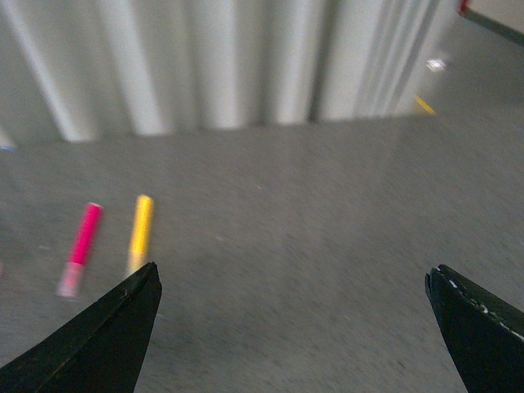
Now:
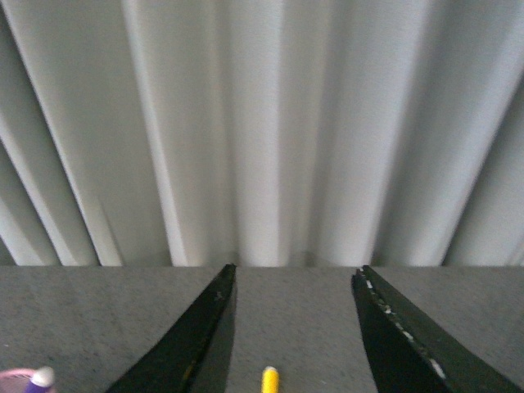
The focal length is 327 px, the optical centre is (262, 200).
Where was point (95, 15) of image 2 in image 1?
out of view
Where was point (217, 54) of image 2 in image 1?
out of view
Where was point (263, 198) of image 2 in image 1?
[135, 68]
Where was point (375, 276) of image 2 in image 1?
on the gripper
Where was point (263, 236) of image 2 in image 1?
[145, 108]
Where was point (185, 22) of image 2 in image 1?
out of view
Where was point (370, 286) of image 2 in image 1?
on the gripper
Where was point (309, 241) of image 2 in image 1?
[195, 116]
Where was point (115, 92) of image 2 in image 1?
out of view
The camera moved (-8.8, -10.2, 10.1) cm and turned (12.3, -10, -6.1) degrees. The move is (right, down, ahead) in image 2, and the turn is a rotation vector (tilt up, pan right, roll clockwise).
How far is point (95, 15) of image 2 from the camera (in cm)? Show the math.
In image 1: out of view, so can't triangulate
Estimated depth: about 36.8 cm
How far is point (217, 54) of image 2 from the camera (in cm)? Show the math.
In image 1: out of view, so can't triangulate
Estimated depth: about 40.8 cm
